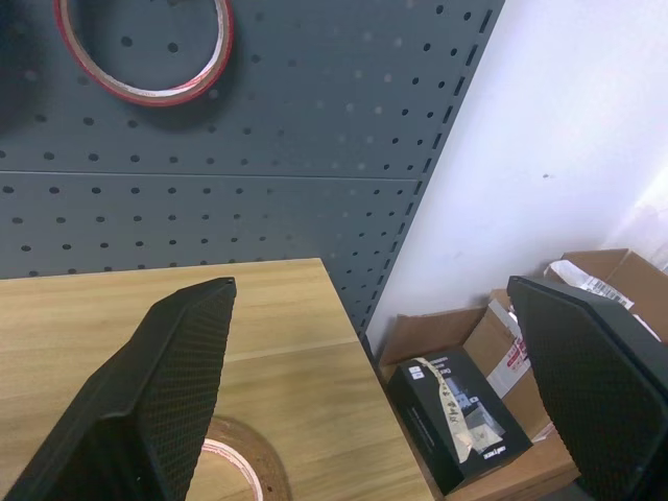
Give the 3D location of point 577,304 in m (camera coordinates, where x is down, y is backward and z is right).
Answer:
(0.010, -0.077, 0.047)

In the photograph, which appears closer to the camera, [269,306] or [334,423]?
[334,423]

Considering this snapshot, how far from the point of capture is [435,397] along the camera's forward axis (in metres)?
0.78

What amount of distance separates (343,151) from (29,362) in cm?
26.1

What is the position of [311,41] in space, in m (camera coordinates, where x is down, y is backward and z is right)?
(-0.129, -0.254, -0.011)

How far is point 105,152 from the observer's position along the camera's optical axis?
0.26 metres

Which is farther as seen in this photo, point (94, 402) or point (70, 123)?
point (70, 123)

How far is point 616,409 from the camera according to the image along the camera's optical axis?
0.07 metres

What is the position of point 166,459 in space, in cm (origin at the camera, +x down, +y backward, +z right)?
(3.3, -6.5, -2.6)

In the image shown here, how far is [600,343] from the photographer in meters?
0.07

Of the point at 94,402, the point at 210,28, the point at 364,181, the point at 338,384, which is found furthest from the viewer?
the point at 364,181

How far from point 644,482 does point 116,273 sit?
0.35 m

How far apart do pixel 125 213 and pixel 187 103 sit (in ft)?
0.33

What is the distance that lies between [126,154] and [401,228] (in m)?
0.26

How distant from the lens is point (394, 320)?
754 mm

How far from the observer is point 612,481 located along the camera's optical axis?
0.220ft

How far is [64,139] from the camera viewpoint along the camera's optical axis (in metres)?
0.25

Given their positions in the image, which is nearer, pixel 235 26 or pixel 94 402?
pixel 94 402

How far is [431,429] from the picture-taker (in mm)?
747

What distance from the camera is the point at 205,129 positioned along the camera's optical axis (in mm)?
274

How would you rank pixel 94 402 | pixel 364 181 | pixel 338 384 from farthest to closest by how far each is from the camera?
pixel 364 181, pixel 338 384, pixel 94 402

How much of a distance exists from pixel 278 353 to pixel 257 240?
0.361 ft

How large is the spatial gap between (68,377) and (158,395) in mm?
246
